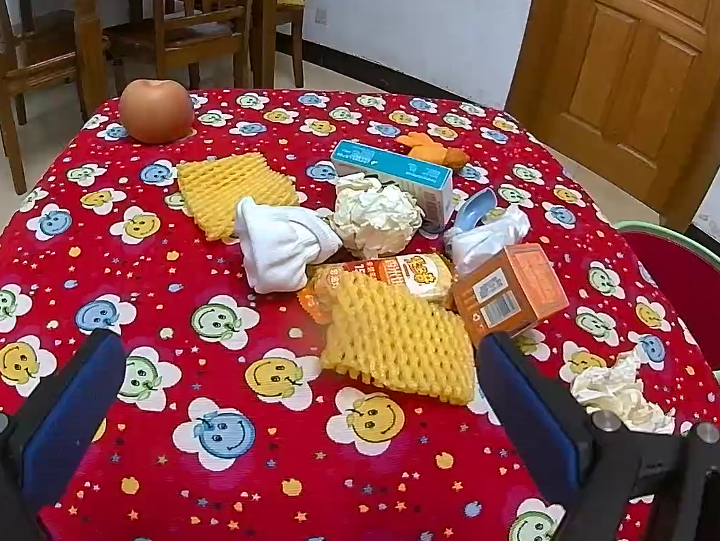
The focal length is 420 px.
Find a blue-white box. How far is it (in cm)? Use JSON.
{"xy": [393, 169], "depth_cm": 28.4}
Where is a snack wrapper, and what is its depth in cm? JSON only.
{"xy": [397, 273], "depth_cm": 24.4}
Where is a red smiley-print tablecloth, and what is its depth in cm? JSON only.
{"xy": [200, 476], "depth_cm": 15.9}
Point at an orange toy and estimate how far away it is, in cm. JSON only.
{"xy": [435, 150], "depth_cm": 36.4}
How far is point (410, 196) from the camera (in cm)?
27.6
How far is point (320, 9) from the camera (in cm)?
215.6
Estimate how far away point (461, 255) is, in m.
0.26
